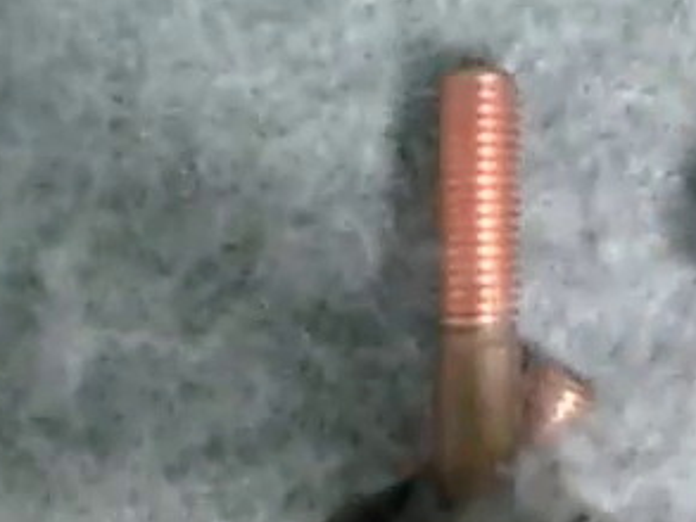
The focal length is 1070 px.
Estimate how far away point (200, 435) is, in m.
0.130
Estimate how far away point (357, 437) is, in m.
0.129
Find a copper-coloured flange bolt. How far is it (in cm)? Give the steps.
Location: (478, 395)
Opposite edges: (476, 490), (484, 68)
Size in the image = √((484 − 476)² + (490 − 68)²) = 422 px
Actual size ≈ 4.5 cm
Distance from the camera = focal length × actual size ÷ size in the image = 1070 × 4.5 ÷ 422 = 11.4 cm
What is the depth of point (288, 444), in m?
0.130
